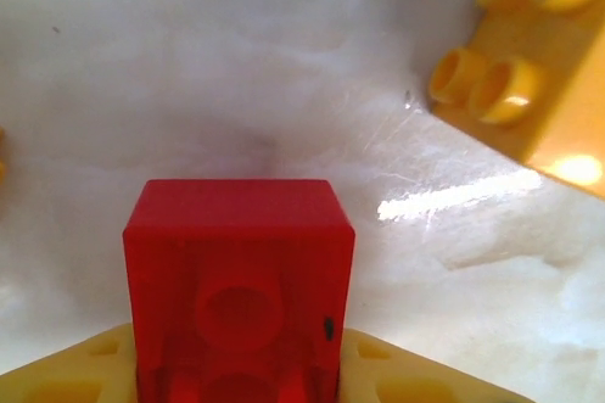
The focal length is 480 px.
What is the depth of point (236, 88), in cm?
8.9
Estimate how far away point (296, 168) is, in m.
0.09
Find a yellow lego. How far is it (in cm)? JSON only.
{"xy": [539, 84], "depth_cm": 6.1}
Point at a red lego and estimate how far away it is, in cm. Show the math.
Pixel: (239, 266)
Edge pixels: (134, 323), (342, 323)
Apparent size = 342 - 134 = 208 px
True size ~ 3.0 cm
Depth = focal length * true size / apparent size = 480 * 3.0 / 208 = 6.9 cm
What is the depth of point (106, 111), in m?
0.09
